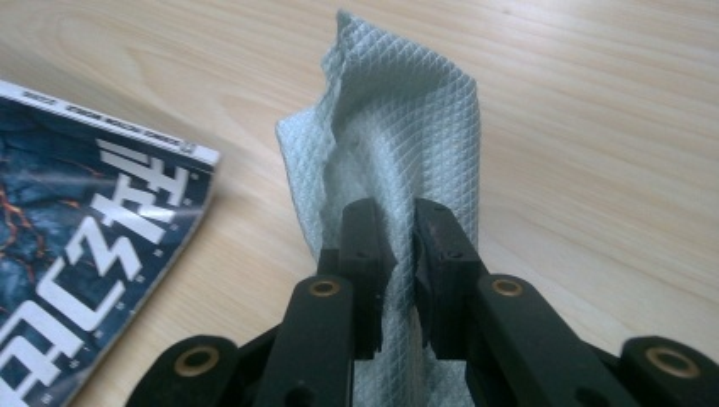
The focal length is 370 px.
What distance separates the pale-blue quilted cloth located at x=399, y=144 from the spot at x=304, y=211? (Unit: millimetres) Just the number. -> 34
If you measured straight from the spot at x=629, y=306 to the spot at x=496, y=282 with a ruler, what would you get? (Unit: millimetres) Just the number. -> 107
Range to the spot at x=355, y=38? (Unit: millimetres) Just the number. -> 94
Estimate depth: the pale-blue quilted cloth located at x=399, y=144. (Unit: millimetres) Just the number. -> 108
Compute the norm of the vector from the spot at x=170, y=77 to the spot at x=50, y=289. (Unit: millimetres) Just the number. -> 130
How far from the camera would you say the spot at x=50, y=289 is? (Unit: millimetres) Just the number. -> 169
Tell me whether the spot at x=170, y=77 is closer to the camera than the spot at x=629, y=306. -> No.
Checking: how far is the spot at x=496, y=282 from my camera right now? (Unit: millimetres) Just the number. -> 71
